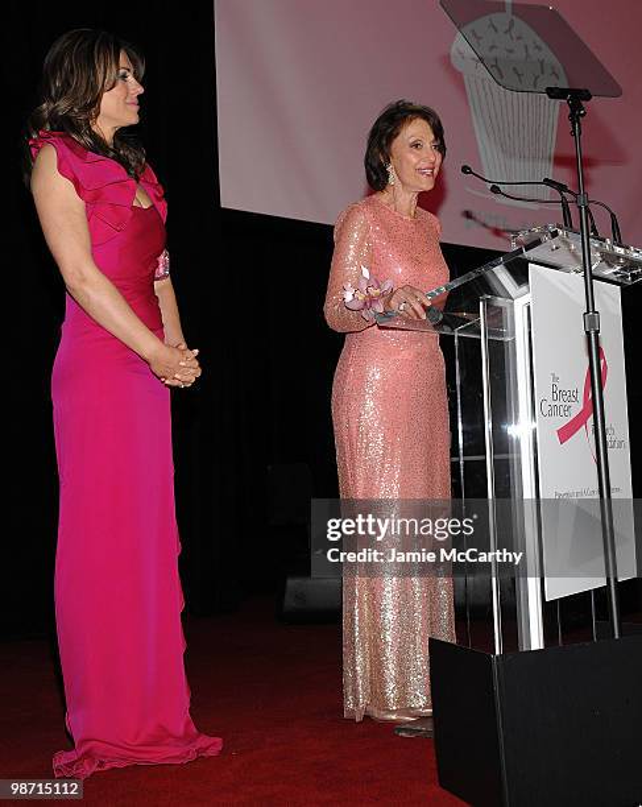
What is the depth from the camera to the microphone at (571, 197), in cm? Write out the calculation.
Edge pixels: (542, 180), (622, 244)
Actual size parallel to the image plane: about 21.5 cm
Size in the image = sqrt((622 - 542)^2 + (244 - 180)^2) = 102 px
Focal length: about 990 px
Depth = focal length * actual size / size in the image = 990 * 21.5 / 102 = 208.7 cm
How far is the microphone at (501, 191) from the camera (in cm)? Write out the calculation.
Edge pixels: (462, 212), (573, 226)
Actual size parallel to the image plane: about 23.0 cm
Size in the image = sqrt((573 - 462)^2 + (226 - 212)^2) = 112 px
Depth = focal length * actual size / size in the image = 990 * 23.0 / 112 = 203.3 cm
